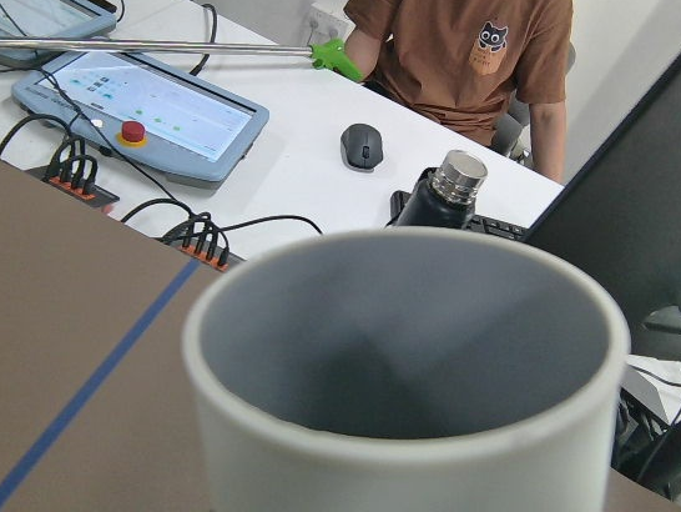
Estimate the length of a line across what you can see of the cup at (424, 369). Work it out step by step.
Physical span ≈ 7.6 cm
Endpoints: (187, 369), (621, 369)
Span in the image = 621 - 187 = 434 px
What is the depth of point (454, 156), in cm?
61.7
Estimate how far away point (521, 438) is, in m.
0.086
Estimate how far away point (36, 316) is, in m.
0.448
